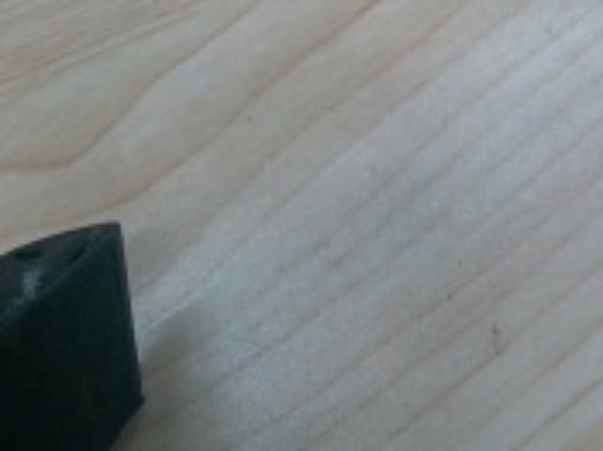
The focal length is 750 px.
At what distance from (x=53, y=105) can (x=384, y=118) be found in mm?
51

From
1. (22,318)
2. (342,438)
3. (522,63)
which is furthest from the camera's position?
(522,63)

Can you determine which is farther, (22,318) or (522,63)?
(522,63)

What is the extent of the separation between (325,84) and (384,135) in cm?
1.3

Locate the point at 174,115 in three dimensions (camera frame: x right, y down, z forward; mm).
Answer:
(-19, -17, 119)

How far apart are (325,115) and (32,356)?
5.9cm

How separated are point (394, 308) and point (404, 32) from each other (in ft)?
0.154

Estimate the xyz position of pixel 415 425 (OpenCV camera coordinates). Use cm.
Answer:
(1.5, 2.5, 9.4)

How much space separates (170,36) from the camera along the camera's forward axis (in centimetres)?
12.5

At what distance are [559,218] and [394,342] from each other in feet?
0.097

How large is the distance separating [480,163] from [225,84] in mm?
42

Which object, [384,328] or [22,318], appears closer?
[22,318]

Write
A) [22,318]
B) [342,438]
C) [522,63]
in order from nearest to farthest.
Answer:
[22,318] → [342,438] → [522,63]

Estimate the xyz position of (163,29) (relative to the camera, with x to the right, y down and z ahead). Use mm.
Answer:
(-22, -32, 126)

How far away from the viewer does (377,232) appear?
10.6 centimetres

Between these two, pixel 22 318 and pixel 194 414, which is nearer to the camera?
pixel 22 318

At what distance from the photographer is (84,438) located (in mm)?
79

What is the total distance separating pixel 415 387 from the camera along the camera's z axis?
0.313 ft

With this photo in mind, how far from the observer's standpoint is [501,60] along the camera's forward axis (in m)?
0.116

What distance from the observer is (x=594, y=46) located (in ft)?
0.375

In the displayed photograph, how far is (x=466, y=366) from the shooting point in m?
0.096

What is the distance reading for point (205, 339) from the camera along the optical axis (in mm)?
102

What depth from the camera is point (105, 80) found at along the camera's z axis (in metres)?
0.123
